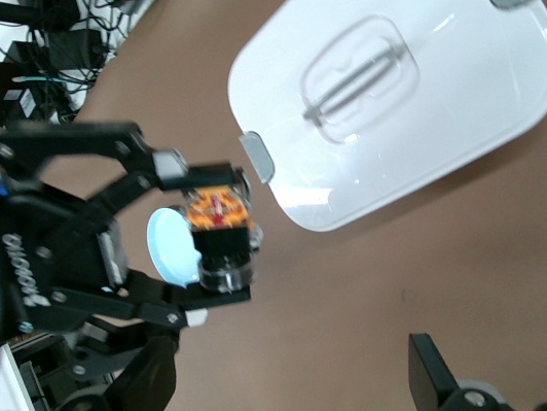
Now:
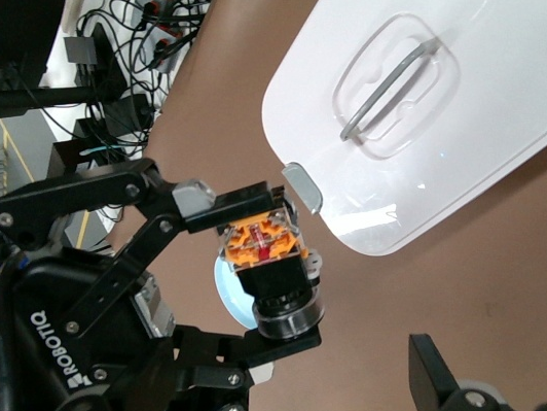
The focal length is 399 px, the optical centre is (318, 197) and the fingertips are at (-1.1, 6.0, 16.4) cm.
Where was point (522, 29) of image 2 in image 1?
[476, 53]
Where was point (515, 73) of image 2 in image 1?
[464, 90]
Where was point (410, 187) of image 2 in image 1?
[358, 174]
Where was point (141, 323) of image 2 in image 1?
[102, 259]
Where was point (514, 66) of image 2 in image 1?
[464, 84]
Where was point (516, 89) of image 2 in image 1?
[463, 103]
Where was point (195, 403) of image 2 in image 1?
[133, 335]
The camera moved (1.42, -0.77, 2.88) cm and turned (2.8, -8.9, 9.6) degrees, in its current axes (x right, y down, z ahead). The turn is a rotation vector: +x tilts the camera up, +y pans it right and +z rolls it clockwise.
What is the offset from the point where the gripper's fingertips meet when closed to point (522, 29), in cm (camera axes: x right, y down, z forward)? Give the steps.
In image 1: (476, 53)
Lens distortion: small
Corrected for the turn = (476, 53) rotated by (-2.8, 8.9, -9.6) degrees = (522, 34)
Parallax in y = 34 − 29 = 5 px, too small to triangulate
Depth by eye ≈ 28.3 cm
Right of the camera ≈ 14.7 cm
Down from the camera ≈ -12.0 cm
From the fingertips = (right, down, depth) − fingertips = (14.7, -12.0, 28.3) − (-1.1, 6.0, 16.4) = (15.8, -18.0, 11.9) cm
Between the fingers? no
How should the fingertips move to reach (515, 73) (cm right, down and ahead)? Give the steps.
In image 1: (464, 90)
Lens distortion: small
Corrected for the turn = (464, 90) rotated by (-2.8, 8.9, -9.6) degrees = (516, 75)
Parallax in y = 75 − 73 = 2 px, too small to triangulate
Depth by eye ≈ 29.3 cm
Right of the camera ≈ 14.7 cm
Down from the camera ≈ -9.2 cm
From the fingertips = (right, down, depth) − fingertips = (14.7, -9.2, 29.3) − (-1.1, 6.0, 16.4) = (15.8, -15.2, 12.9) cm
Between the fingers? no
